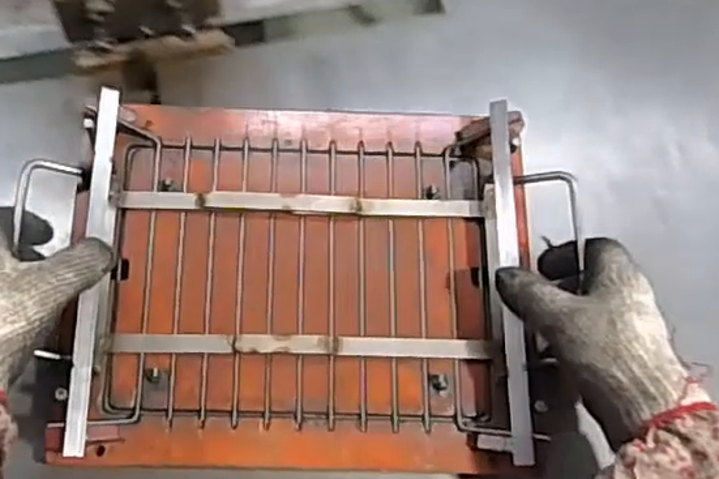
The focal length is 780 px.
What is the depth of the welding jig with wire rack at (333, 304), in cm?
50.8
